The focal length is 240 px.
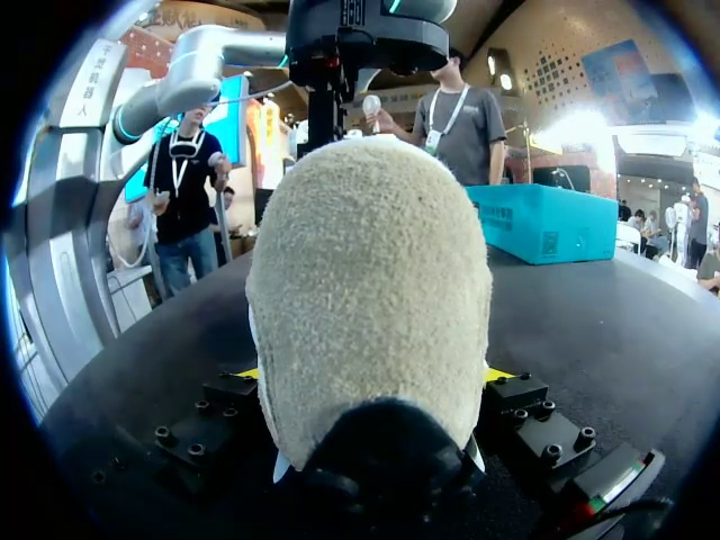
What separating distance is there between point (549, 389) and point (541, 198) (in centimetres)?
32.7

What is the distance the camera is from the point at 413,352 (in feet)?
0.153

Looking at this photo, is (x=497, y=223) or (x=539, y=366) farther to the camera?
(x=497, y=223)

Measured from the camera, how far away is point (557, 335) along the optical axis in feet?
0.537

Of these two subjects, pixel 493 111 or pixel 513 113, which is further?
pixel 513 113

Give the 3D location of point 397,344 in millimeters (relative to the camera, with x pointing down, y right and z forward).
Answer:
(14, 4, 46)

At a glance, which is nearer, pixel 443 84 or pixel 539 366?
pixel 539 366

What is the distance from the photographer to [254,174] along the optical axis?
372.8 cm

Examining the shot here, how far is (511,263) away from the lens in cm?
36.5

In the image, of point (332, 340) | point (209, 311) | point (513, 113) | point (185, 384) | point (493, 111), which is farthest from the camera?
point (513, 113)

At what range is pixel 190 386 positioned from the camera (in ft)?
0.417

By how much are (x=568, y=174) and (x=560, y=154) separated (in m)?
0.585

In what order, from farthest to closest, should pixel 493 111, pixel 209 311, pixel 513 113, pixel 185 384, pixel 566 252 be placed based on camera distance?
pixel 513 113, pixel 493 111, pixel 566 252, pixel 209 311, pixel 185 384

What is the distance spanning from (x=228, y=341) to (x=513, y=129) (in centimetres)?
679.5

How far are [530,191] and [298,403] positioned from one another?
1.435ft

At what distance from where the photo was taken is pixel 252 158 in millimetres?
3565

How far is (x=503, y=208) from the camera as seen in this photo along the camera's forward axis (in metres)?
0.426

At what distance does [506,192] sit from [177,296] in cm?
65.8

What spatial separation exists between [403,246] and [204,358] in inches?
8.44

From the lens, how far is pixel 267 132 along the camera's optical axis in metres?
3.824

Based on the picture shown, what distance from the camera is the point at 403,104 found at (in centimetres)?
532.2

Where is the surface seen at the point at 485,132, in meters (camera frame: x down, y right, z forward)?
(-0.734, 0.554, 0.947)

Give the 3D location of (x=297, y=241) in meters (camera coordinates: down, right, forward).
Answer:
(-0.008, -0.017, 0.048)
